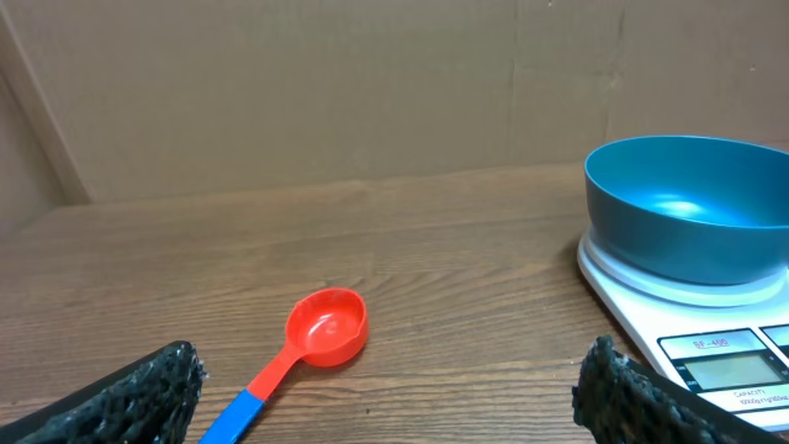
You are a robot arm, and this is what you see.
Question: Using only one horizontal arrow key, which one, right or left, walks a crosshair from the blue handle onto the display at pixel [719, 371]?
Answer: Right.

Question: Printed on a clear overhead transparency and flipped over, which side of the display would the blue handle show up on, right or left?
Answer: Right.

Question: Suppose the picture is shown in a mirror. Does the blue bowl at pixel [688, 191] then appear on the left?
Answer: Yes.

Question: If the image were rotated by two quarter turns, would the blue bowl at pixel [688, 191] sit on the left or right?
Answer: Left.

